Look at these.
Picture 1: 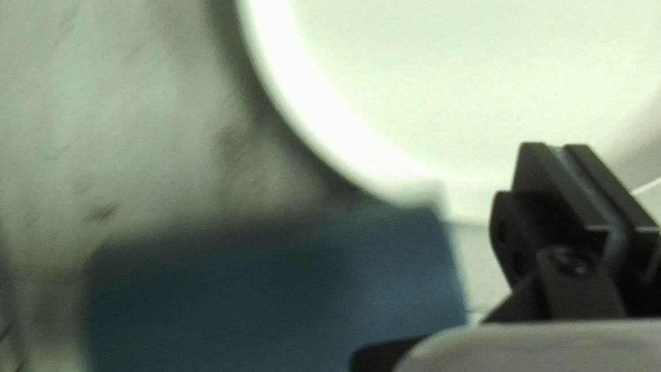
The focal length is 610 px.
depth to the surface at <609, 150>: 12.1in
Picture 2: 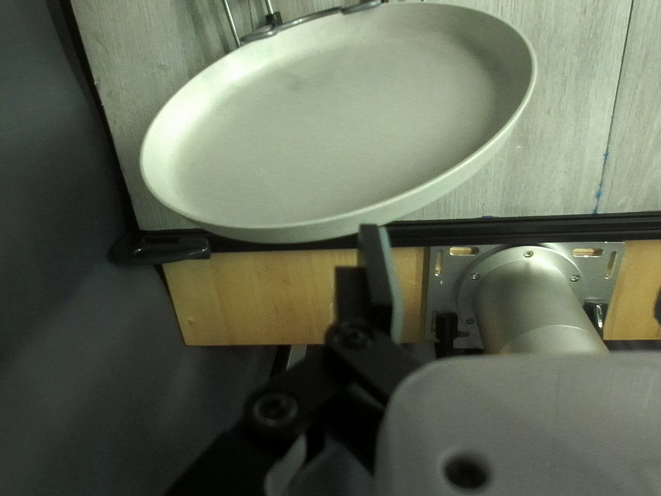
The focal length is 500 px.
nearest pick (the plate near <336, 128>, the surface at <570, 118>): the plate near <336, 128>
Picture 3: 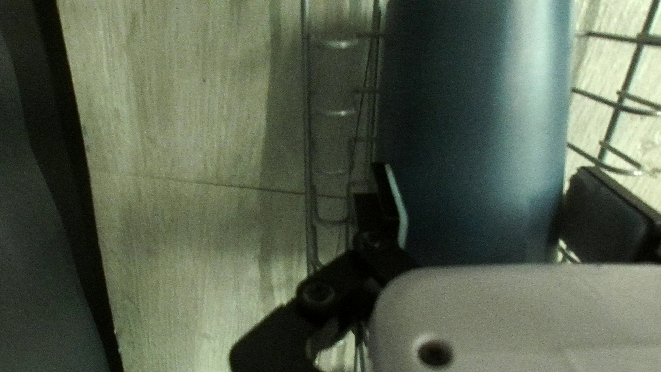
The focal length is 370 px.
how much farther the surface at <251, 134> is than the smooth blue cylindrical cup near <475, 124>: 3.5in
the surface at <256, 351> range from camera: 3.5in
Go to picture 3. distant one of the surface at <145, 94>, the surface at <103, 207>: the surface at <103, 207>
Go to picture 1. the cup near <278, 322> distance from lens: 9.6in
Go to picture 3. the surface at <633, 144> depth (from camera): 8.4in
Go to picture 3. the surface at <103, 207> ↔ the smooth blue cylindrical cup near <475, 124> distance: 8.8in
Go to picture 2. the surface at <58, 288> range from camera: 16.9in
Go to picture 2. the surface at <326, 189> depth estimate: 11.2in
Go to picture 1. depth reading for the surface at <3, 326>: 13.4in
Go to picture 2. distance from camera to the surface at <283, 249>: 20.6in
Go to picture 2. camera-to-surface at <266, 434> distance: 3.6in
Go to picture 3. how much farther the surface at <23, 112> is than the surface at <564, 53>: 4.2in
